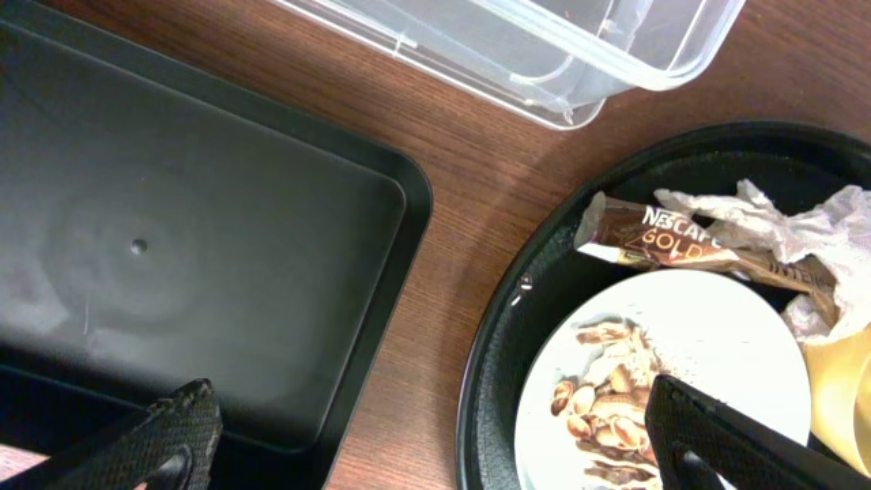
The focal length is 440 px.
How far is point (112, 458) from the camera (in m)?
0.065
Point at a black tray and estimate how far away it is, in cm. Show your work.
Position in the image: (212, 222)
Edges: (91, 430), (226, 84)
Apparent span = √((226 - 91)² + (430 - 84)²) = 371 px
Real span ≈ 19.1 cm
Depth = focal length · real span / apparent span = 440 · 19.1 / 371 = 22.7 cm
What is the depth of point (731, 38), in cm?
27.7
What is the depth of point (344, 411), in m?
0.243
